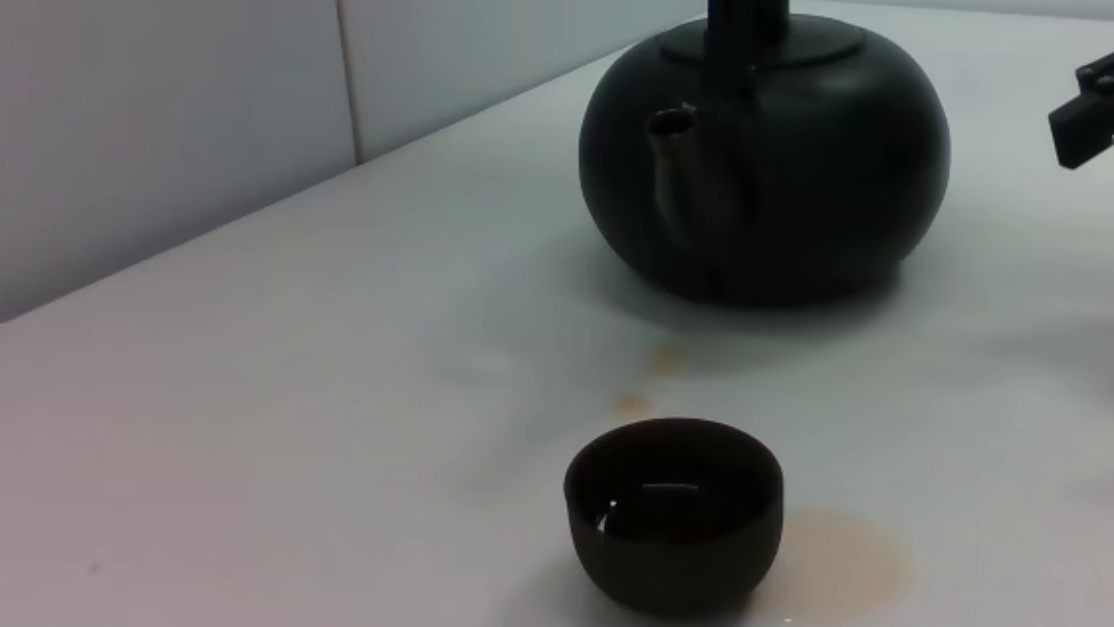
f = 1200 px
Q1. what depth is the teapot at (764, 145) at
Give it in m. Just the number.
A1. 0.373

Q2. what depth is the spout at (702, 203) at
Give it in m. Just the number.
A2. 0.378

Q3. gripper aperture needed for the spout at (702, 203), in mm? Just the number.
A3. 29

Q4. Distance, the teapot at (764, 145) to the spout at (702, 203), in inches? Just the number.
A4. 1.0

